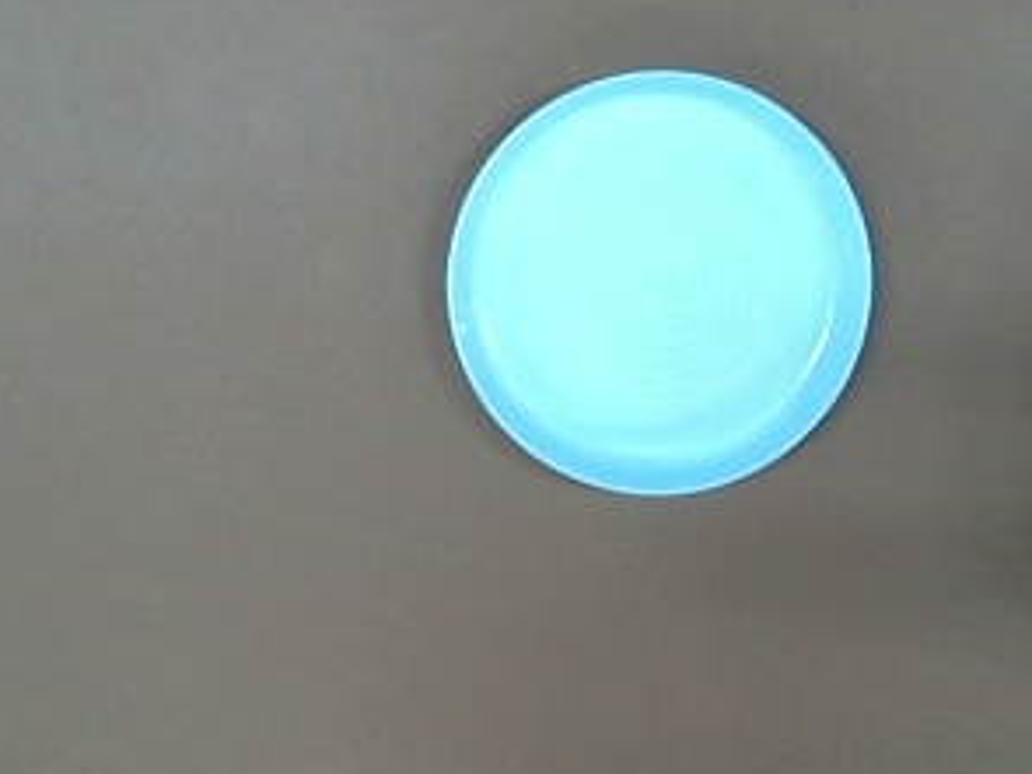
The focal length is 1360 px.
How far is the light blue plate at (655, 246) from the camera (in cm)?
59.8
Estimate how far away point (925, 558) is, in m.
0.631
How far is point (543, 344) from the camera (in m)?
0.613
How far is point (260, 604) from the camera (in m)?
0.645
